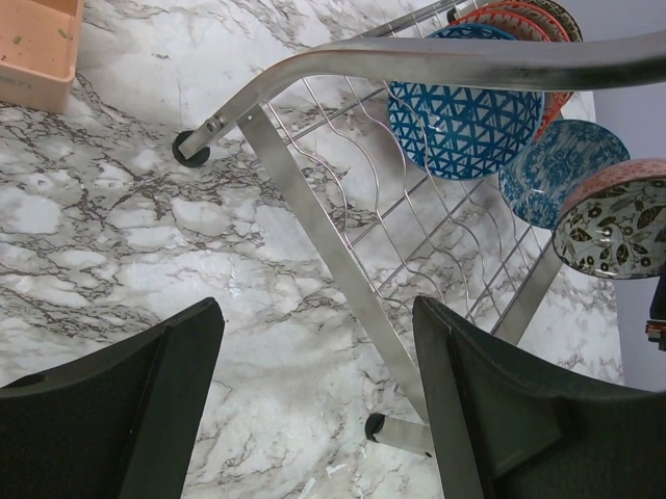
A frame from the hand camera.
1. hmm, the greyish leaf-patterned bowl at (611, 226)... left of my hand or right? Answer in a sentence.
Measured against the claw, the greyish leaf-patterned bowl at (611, 226) lies right.
2. whats the distance to the blue patterned bowl at (477, 129) from the gripper fingers
(in m) Answer in a sentence.
The blue patterned bowl at (477, 129) is located 0.237 m from the end effector's fingertips.
3. Robot, how far forward along the gripper's pointing direction is the greyish leaf-patterned bowl at (611, 226) from your fingertips? (in m) Answer in a sentence.
The axial distance from the jaws to the greyish leaf-patterned bowl at (611, 226) is 0.141 m.
